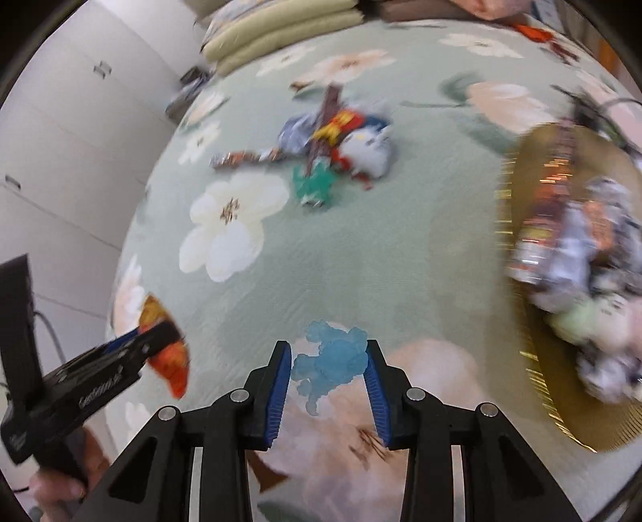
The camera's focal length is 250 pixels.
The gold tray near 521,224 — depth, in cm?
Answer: approximately 11.8 centimeters
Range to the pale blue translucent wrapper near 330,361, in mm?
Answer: approximately 105 millimeters
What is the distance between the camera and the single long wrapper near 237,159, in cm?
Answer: approximately 31.2 centimeters
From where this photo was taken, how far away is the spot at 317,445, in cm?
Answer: approximately 17.6 centimeters
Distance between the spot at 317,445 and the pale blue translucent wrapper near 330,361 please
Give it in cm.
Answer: approximately 12.4 centimeters
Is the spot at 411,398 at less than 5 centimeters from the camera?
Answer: no
